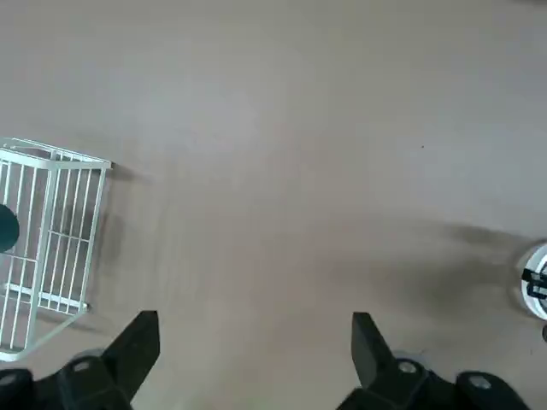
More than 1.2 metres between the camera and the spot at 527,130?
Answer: nope
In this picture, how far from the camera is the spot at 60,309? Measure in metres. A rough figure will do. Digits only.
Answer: 0.67
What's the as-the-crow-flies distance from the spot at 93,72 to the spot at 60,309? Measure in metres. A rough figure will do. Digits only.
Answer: 0.47
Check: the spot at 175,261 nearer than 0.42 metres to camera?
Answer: nope
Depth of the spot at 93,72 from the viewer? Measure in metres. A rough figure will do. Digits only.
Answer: 0.61
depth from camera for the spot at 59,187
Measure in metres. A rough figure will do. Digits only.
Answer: 0.63
